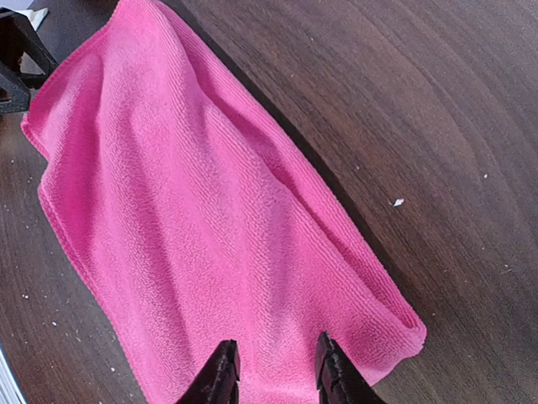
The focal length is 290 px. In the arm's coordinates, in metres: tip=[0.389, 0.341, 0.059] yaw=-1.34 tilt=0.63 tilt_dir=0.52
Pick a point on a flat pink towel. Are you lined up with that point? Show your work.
Flat pink towel: pixel (202, 219)
Where the gripper would land if lowered vertically: (289, 334)
Offset right in the image ~ -0.040 m
Offset up in the image ~ 0.054 m
Image right, in the arm's axes = (cos(yaw), sin(yaw)) = (cos(-1.34), sin(-1.34)) = (0.229, -0.973)
Image up, in the arm's axes = (-sin(yaw), cos(yaw)) = (0.973, 0.229)
Move = offset right * image right + offset up * image up = -0.040 * (0.229, -0.973) + 0.054 * (0.973, 0.229) = (0.043, 0.051) m
Target = tip + move = (0.389, 0.341) + (0.043, 0.051) = (0.432, 0.392) m
Distance to move = sqrt(0.043**2 + 0.051**2) = 0.067 m
Lined up (within 0.02 m)? 0.067 >= 0.02, so no
